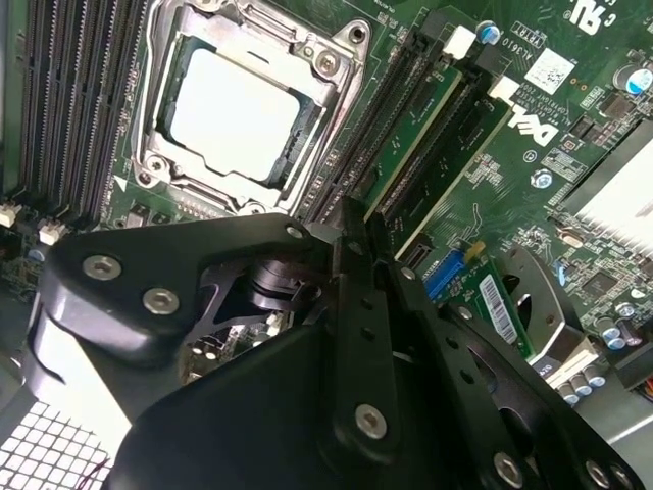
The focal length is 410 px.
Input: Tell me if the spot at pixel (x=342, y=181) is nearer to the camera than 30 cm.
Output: yes
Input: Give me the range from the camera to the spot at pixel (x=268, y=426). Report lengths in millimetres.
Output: ~64 mm
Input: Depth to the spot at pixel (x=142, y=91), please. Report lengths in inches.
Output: ~6.2 in
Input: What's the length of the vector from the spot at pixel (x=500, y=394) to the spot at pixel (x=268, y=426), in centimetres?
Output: ~6.7 cm
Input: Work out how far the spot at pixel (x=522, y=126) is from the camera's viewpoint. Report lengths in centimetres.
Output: ~15.5 cm
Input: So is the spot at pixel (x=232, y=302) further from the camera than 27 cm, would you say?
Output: no
